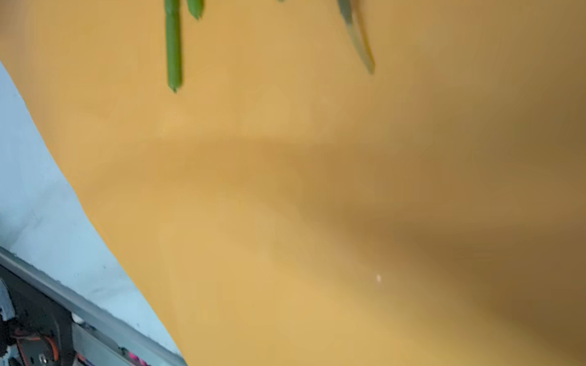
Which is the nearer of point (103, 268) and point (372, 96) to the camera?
point (372, 96)

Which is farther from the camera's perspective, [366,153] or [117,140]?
[117,140]

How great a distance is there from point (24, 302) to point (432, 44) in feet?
1.08

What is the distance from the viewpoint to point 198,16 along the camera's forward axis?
0.16 meters

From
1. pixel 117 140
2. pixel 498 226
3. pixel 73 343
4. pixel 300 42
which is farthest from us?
pixel 73 343

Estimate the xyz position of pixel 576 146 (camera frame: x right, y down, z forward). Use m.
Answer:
(0.068, -0.009, 0.109)

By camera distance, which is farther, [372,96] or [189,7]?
[189,7]

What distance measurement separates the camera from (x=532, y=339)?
125 mm

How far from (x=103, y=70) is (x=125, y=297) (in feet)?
0.40

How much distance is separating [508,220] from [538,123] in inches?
0.99

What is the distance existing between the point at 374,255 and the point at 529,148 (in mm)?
55

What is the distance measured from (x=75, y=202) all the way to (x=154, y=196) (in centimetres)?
8.1

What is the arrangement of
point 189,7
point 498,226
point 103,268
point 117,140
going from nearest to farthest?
1. point 498,226
2. point 189,7
3. point 117,140
4. point 103,268

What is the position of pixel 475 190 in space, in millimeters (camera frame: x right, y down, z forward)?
(50, 2, 123)

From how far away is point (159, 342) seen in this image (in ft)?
0.75

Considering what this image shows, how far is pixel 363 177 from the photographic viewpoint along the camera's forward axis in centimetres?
14.1

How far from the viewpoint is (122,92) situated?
0.20 m

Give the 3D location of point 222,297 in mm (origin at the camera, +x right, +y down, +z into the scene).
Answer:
(-34, 49, 191)

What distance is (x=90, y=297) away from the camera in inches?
10.25

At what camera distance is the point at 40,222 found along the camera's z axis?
280mm

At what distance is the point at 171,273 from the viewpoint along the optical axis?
0.684 feet

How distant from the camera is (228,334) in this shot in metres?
0.19

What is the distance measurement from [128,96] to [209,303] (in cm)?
10.4
